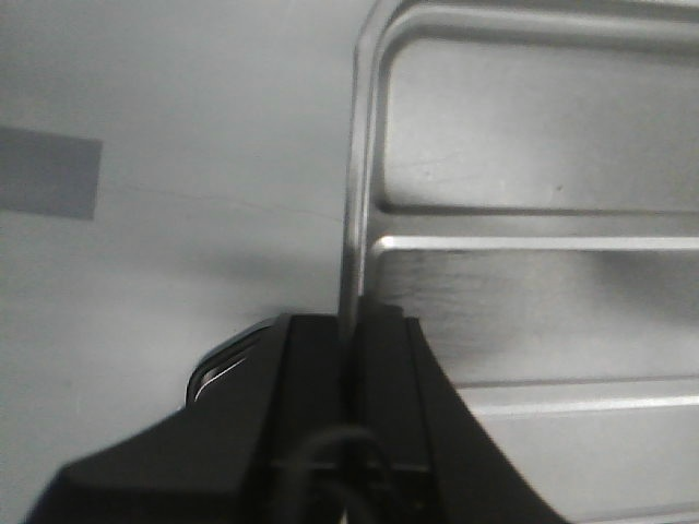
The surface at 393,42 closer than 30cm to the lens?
Yes.
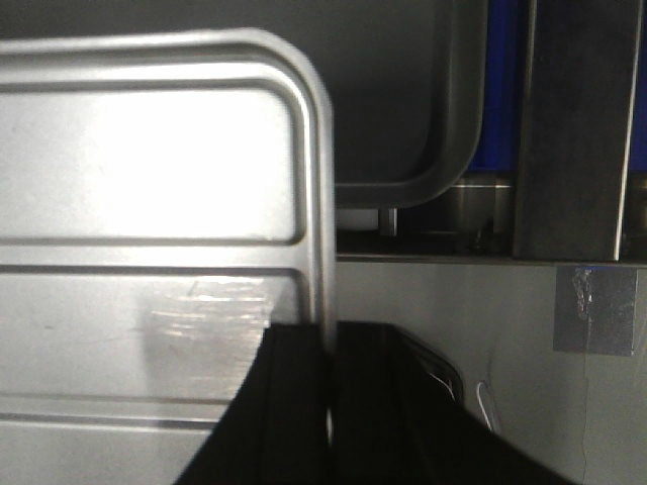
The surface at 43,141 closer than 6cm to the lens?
No.
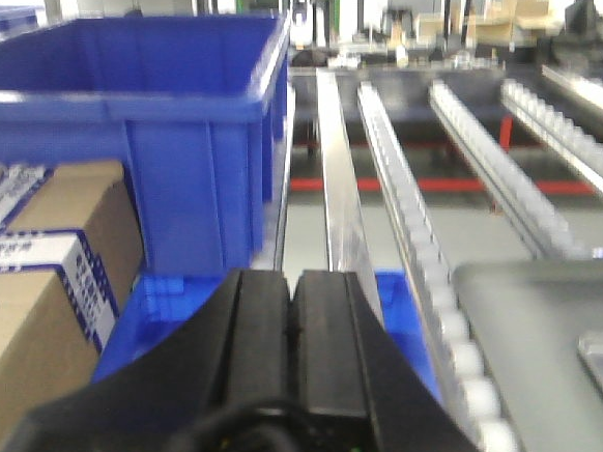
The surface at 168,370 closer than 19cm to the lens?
Yes.
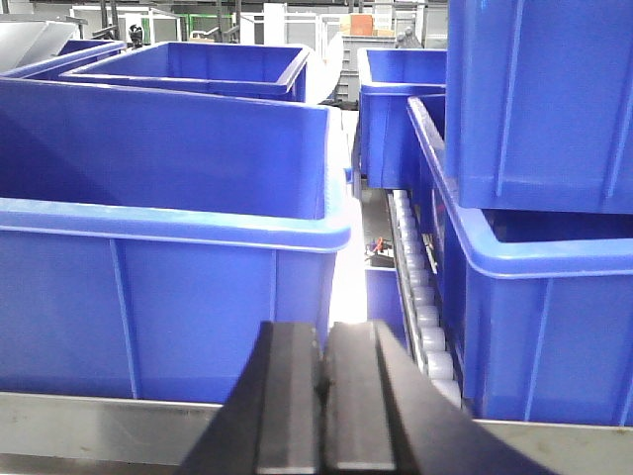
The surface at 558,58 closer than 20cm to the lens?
No.
